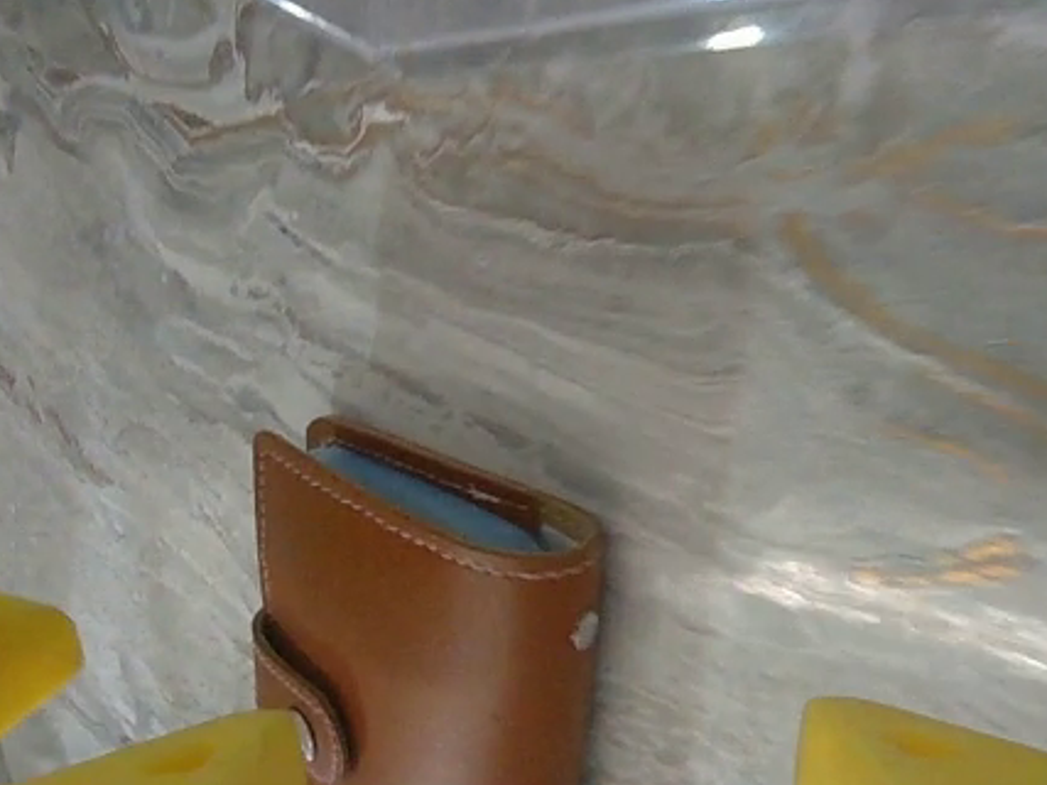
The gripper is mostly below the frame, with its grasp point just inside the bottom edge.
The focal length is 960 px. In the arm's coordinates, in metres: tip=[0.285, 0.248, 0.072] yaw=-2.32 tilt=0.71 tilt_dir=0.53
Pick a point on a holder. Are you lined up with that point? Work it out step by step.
Holder: at (452, 707)
Spot straight below the gripper: (805, 551)
Gap right in the picture: about -0.049 m
Gap up in the picture: about -0.034 m
Picture right, in the arm's axes = (cos(yaw), sin(yaw)) = (cos(-2.32), sin(-2.32)) = (-0.681, -0.732)
Picture up, in the arm's axes = (-sin(yaw), cos(yaw)) = (0.732, -0.681)
Move = gap right * picture right + gap up * picture up = -0.049 * (-0.681, -0.732) + (-0.034) * (0.732, -0.681) = (0.008, 0.059) m
New position = tip + move = (0.285, 0.248) + (0.008, 0.059) = (0.293, 0.307) m
Distance to move = sqrt(0.008^2 + 0.059^2) = 0.060 m
Lined up (within 0.02 m)? 0.060 >= 0.02, so no
